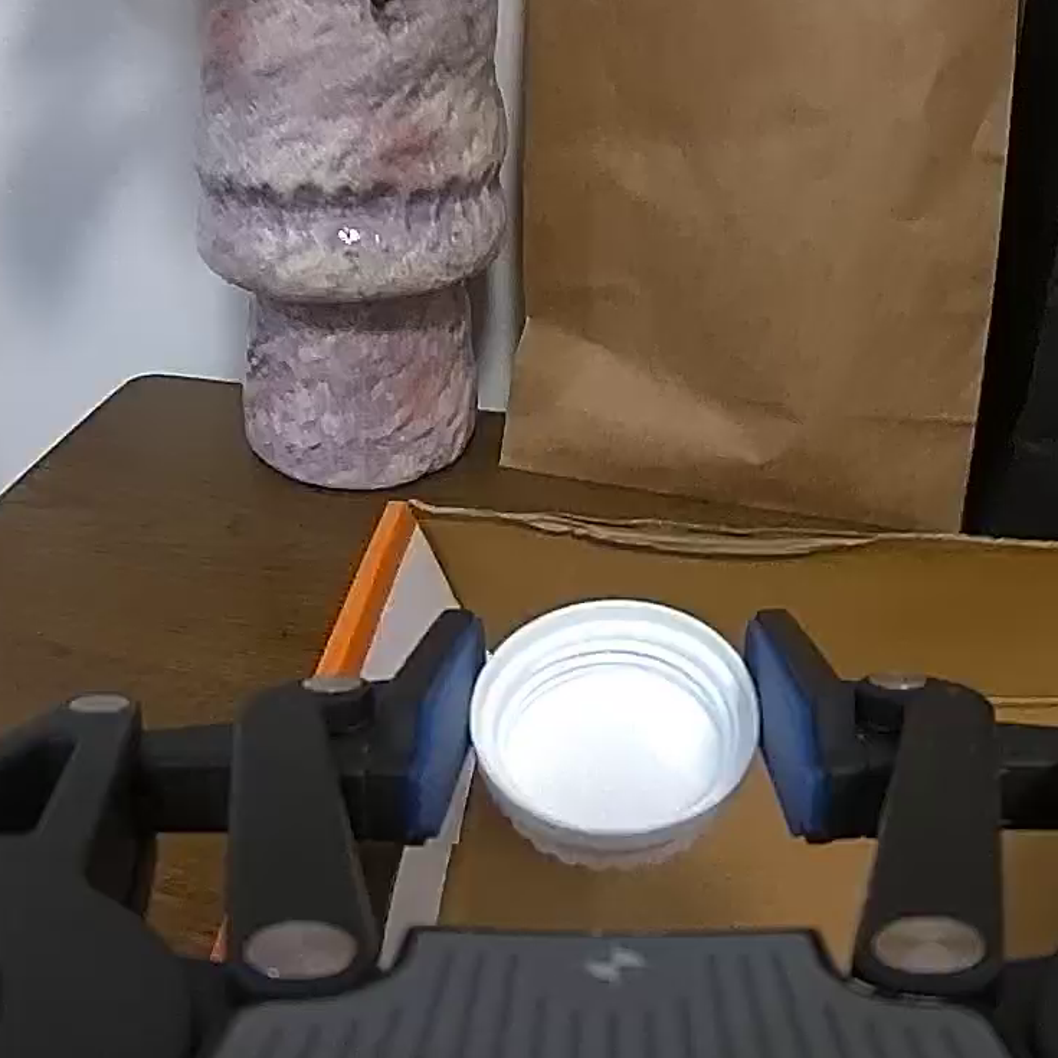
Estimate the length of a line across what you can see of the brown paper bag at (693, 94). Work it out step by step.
Real size ≈ 20.5 cm
Edge pixels: (525, 82), (1006, 117)
Apparent size = sqrt((1006 - 525)^2 + (117 - 82)^2) = 482 px
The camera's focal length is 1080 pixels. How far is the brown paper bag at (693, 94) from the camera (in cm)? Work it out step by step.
Distance = focal length * real size / apparent size = 1080 * 20.5 / 482 = 45.9 cm
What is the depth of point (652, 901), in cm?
27.5
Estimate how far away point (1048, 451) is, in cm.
40.8
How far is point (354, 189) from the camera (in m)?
0.390
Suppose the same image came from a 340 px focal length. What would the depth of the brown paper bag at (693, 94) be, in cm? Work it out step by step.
Distance = focal length * real size / apparent size = 340 * 20.5 / 482 = 14.5 cm
